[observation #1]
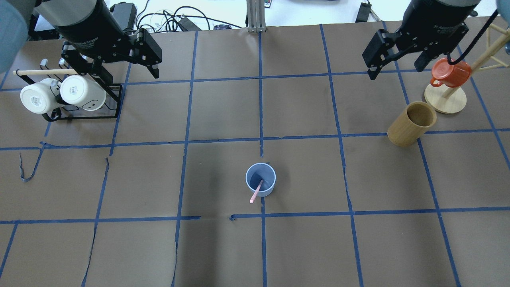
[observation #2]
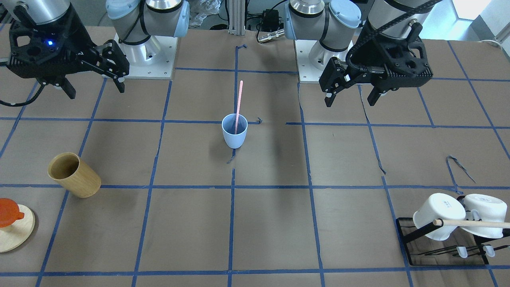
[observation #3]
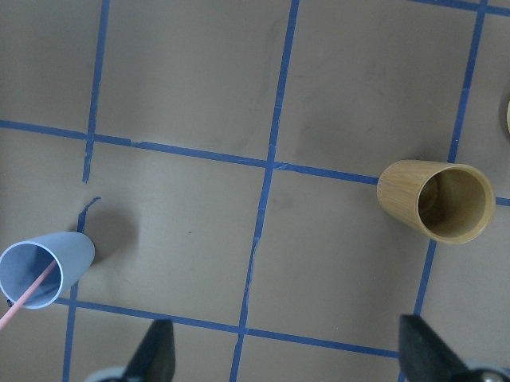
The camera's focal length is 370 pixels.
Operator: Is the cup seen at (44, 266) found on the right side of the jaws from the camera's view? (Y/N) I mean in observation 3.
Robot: N
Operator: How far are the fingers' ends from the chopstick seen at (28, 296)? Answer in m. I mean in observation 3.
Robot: Straight-line range from the fingertips to the chopstick seen at (28, 296): 0.39 meters.
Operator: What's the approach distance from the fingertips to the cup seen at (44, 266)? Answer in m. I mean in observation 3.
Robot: The forward distance from the fingertips along the gripper's pointing direction to the cup seen at (44, 266) is 0.33 meters.
